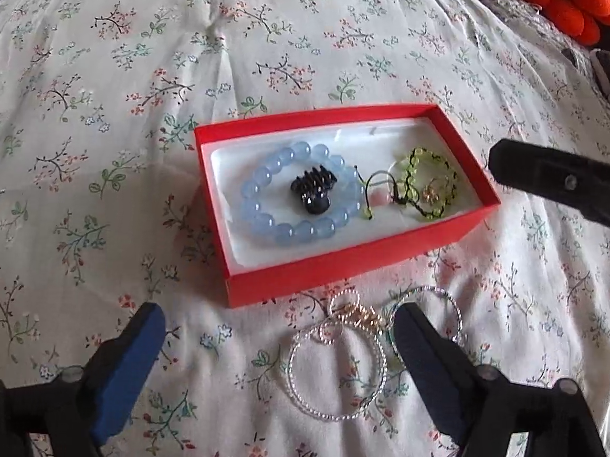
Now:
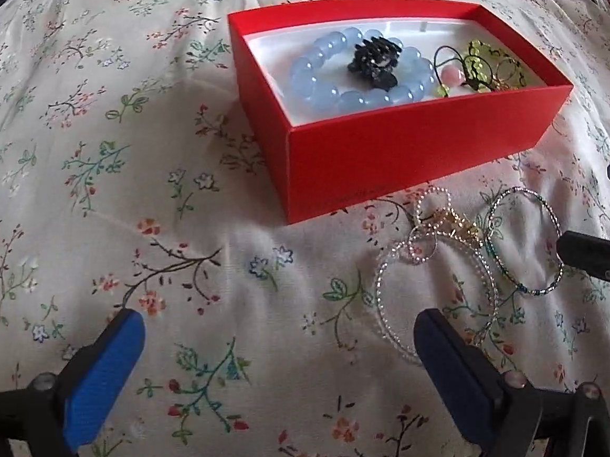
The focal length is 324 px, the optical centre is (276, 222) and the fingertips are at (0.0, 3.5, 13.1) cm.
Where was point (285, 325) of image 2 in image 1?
[222, 381]
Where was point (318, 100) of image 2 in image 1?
[259, 227]
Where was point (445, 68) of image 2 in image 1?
[376, 191]
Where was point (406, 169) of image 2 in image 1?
[326, 274]
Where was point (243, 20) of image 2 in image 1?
[207, 130]
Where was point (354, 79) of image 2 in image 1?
[293, 198]
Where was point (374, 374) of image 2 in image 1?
[281, 420]
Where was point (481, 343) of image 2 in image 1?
[366, 407]
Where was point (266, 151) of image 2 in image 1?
[216, 251]
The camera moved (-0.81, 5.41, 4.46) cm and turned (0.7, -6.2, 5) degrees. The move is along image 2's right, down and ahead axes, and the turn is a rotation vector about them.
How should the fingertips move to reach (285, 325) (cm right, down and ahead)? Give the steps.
Match in image 1: (222, 381)
Lens distortion: too large to triangulate
Estimated depth ≈ 12.1 cm
Right of the camera ≈ 0.3 cm
Down from the camera ≈ 4.0 cm
From the fingertips = (right, down, depth) − fingertips = (0.3, 4.0, 12.1) − (0.0, 3.5, 13.1) = (0.3, 0.5, -1.0) cm
Between the fingers? yes
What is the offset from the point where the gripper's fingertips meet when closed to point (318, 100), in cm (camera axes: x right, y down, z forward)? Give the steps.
Match in image 1: (259, 227)
Lens distortion: small
With the camera's turn undone = (259, 227) rotated by (-0.7, 6.2, -5) degrees = (295, 231)
Shift in y = 231 − 100 = 131 px
Pixels from centre = 231 − 222 = 9 px
Depth = (focal length × move down − pixels from centre × move ahead) / shift = (324 × 5.41 − 9 × 4.46) / 131 = (1752.84 − 40.14) / 131 = 1712.7 / 131 = 13.1 cm
Right of the camera ≈ 1.8 cm
Down from the camera ≈ -5.2 cm
From the fingertips = (right, down, depth) − fingertips = (1.8, -5.2, 13.1) − (0.0, 3.5, 13.1) = (1.8, -8.7, 0.0) cm
Between the fingers? no
